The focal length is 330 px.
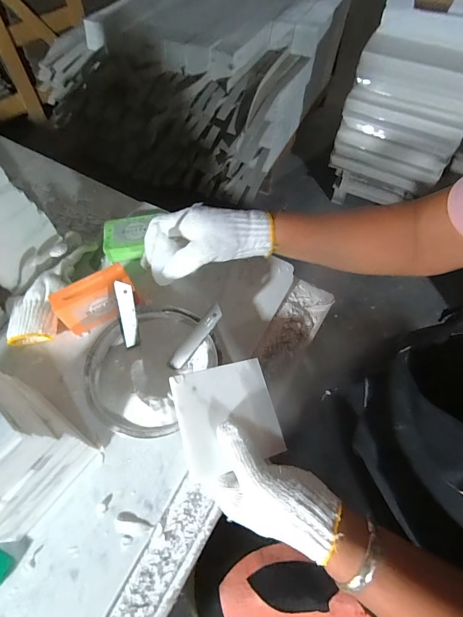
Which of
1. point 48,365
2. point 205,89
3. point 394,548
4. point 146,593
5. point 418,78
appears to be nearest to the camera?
point 394,548

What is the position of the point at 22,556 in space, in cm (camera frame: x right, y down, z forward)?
(-19.6, 23.2, 30.6)

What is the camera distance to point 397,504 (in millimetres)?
349

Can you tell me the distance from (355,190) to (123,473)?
1562mm

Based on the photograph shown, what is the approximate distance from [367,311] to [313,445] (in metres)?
0.910

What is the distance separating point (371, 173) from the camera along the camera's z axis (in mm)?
1439

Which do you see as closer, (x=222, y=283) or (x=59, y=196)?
(x=222, y=283)

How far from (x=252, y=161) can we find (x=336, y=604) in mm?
1472

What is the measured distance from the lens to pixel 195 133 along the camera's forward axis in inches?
57.62

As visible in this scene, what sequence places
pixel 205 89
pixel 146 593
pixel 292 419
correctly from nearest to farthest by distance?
pixel 146 593 < pixel 292 419 < pixel 205 89

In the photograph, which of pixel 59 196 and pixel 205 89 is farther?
pixel 205 89

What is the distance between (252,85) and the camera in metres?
1.355

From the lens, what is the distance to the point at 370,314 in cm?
127.9

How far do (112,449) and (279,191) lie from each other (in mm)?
1680

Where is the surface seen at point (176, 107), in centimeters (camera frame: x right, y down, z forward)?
(-23.6, -86.1, 139.7)

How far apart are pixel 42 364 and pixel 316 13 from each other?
1756mm

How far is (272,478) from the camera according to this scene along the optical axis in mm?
286

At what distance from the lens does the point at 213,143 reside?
139.7cm

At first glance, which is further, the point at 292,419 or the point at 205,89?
the point at 205,89

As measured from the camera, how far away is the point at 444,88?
42.79 inches

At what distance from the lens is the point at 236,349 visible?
419mm

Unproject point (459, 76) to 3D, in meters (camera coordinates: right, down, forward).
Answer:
(0.720, -0.735, 1.032)

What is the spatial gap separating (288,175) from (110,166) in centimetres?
91.9
